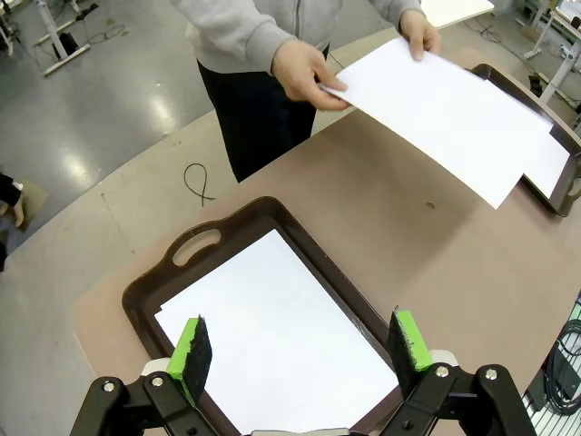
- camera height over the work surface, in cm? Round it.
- The camera is 47 cm above the work surface.
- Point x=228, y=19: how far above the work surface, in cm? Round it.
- Point x=228, y=19 is 22 cm above the work surface.
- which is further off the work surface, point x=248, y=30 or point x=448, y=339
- Of point x=248, y=30 and point x=448, y=339, point x=248, y=30 is higher.
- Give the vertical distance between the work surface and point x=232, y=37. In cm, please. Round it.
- Point x=232, y=37 is 19 cm above the work surface.
